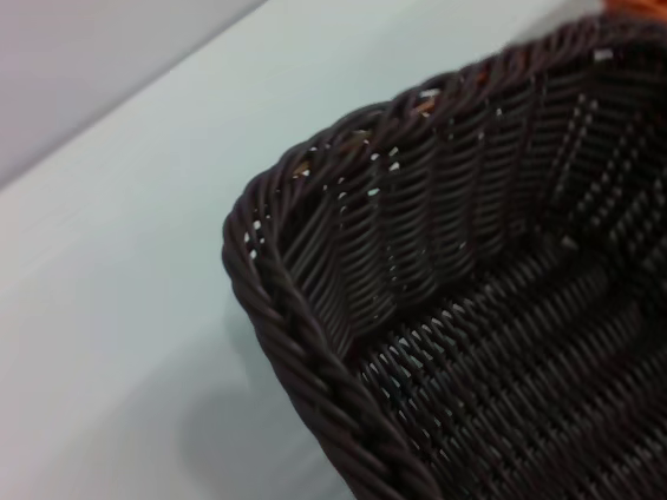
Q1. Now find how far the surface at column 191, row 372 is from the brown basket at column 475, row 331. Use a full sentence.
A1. distance from the brown basket at column 475, row 331 to the surface at column 191, row 372 is roughly 14.5 centimeters

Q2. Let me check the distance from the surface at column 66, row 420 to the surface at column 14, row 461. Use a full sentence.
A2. Measured point to point, the surface at column 66, row 420 and the surface at column 14, row 461 are 3.0 centimeters apart.

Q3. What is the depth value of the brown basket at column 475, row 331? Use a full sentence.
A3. The distance between the lens and the brown basket at column 475, row 331 is 36.3 centimeters.

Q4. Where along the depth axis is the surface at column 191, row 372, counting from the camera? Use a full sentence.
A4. The image puts the surface at column 191, row 372 at a depth of 36.4 centimeters.

